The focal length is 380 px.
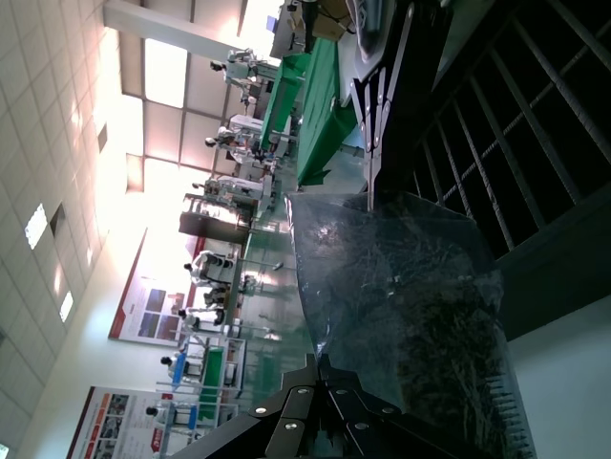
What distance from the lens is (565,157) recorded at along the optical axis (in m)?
0.322

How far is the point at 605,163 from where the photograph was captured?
28.7 centimetres

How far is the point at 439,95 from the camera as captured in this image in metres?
0.528

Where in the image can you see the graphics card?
(429, 316)

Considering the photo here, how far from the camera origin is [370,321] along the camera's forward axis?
0.186 meters

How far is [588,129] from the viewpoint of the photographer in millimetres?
303
